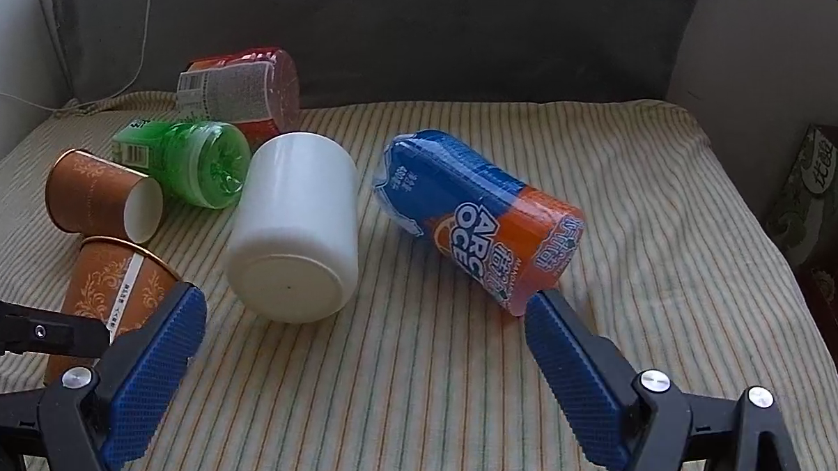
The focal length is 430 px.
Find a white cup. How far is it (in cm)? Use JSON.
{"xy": [295, 233], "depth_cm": 20.1}
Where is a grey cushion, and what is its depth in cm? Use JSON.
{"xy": [426, 1], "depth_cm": 41.0}
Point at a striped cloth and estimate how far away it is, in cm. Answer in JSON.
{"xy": [372, 469], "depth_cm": 16.0}
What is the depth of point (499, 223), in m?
0.20
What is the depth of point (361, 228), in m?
0.29
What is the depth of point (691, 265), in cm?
21.9
